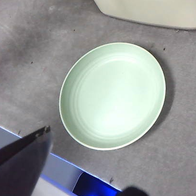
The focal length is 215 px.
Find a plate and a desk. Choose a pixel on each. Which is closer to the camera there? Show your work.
Plate: at (112, 95), depth ≈ 39.2 cm
Desk: at (19, 47), depth ≈ 51.4 cm
Depths: 39.2 < 51.4
Closer: plate
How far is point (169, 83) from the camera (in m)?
0.374
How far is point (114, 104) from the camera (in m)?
0.385
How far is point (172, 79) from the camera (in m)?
0.375
